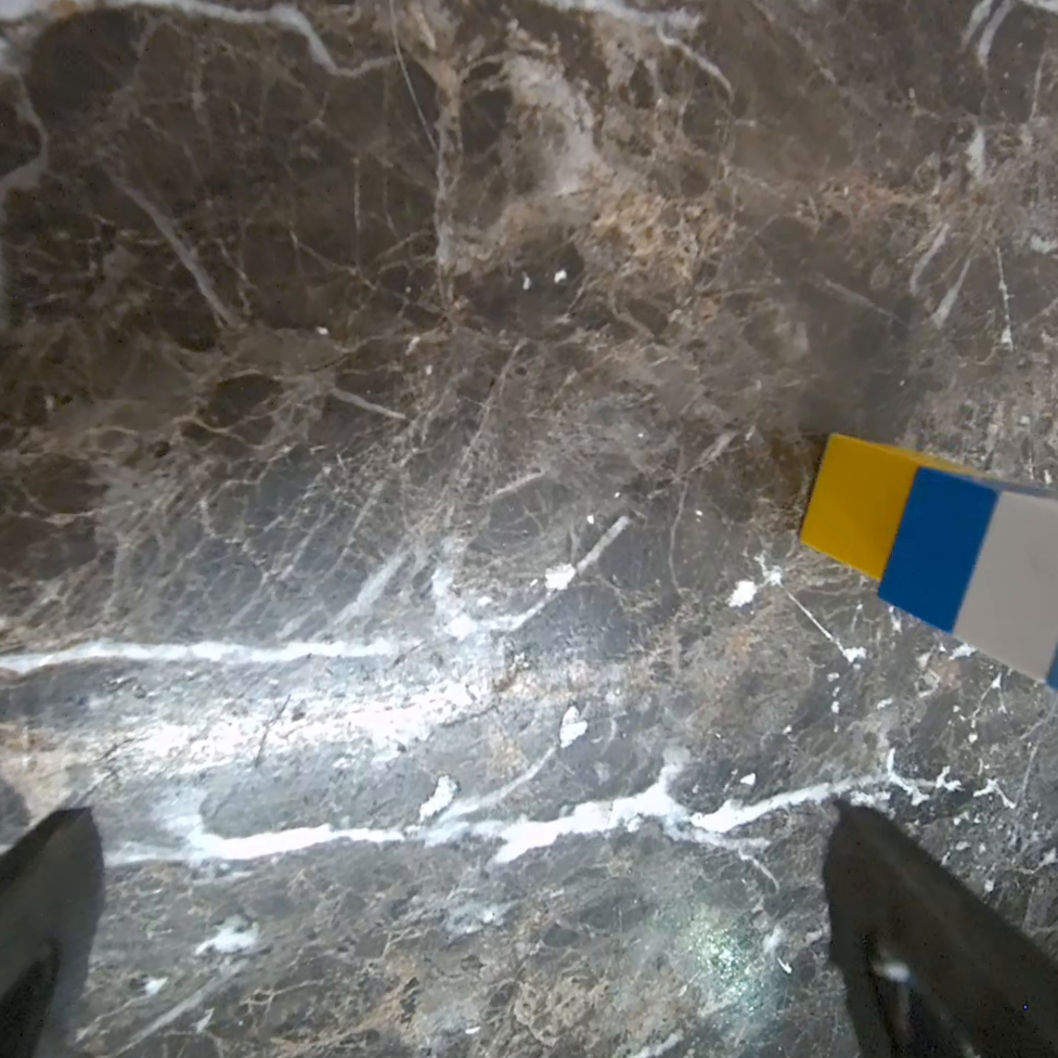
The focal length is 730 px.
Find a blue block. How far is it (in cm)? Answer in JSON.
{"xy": [951, 504], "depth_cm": 16.6}
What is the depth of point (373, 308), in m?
0.155
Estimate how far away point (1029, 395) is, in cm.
25.4
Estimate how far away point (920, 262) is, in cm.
22.3
